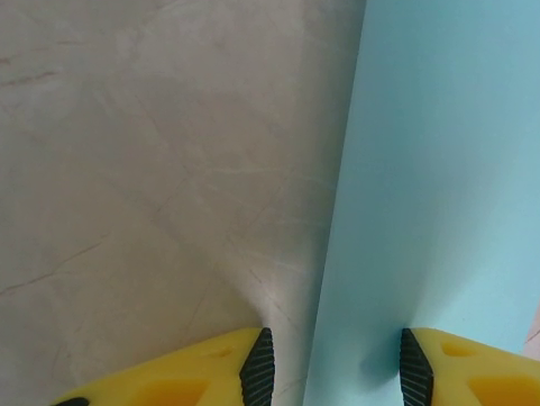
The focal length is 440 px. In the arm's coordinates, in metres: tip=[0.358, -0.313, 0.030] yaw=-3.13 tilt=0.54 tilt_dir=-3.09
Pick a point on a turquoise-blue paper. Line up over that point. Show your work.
Turquoise-blue paper: pixel (514, 26)
Spot straight below the gripper: (320, 330)
Gap right in the picture: about 0.045 m
Gap up in the picture: about 0.061 m
Picture right, in the arm's axes = (cos(yaw), sin(yaw)) = (cos(-3.13), sin(-3.13)) = (-1.000, -0.012)
Picture up, in the arm's axes = (-sin(yaw), cos(yaw)) = (0.012, -1.000)
Move = gap right * picture right + gap up * picture up = 0.045 * (-1.000, -0.012) + 0.061 * (0.012, -1.000) = (-0.044, -0.062) m
Target = tip + move = (0.358, -0.313) + (-0.044, -0.062) = (0.314, -0.375) m
Distance to move = sqrt((-0.044)^2 + (-0.062)^2) = 0.076 m
Already lined up (within 0.02 m)? 0.076 >= 0.02, so no
